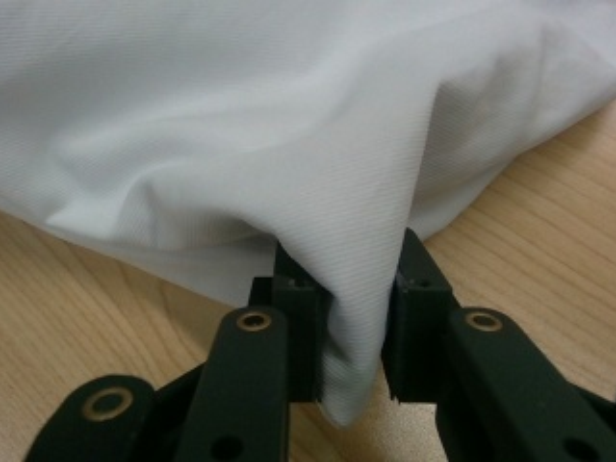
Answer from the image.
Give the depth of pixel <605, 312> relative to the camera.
About 4.6 inches
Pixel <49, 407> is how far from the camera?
About 4.0 inches
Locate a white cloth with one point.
<353, 318>
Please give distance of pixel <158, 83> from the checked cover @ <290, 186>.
Not visible
